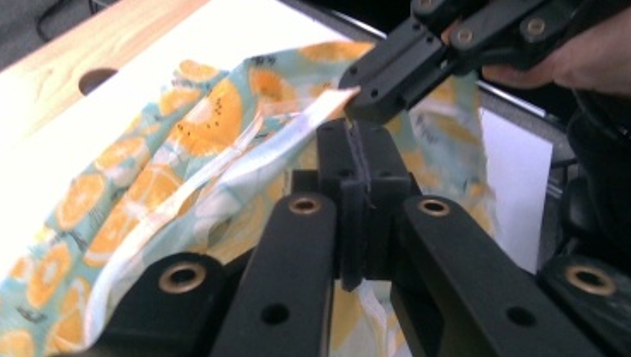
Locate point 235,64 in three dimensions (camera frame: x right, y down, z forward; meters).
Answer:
(-0.098, -0.140, 0.460)

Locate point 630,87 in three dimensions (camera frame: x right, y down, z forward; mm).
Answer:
(168, -48, 194)

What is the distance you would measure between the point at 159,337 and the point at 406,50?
0.420 feet

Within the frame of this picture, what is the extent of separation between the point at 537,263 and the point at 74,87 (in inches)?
21.25

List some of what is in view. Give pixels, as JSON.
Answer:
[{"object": "pale hem strip", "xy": [303, 130]}]

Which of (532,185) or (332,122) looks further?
(532,185)

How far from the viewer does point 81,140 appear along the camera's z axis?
35.1cm

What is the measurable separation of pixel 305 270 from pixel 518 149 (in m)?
0.498

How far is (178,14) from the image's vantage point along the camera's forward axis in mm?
507

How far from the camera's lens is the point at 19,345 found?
247 millimetres

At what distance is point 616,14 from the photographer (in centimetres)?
13.7

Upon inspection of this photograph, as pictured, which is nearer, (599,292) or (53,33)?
(599,292)

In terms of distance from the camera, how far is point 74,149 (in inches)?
13.56

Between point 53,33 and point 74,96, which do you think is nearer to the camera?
point 74,96

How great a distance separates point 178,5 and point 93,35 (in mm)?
119

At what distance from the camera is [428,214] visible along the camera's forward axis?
7.9 cm

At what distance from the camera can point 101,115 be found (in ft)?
1.226

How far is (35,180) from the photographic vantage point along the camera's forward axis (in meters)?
0.320
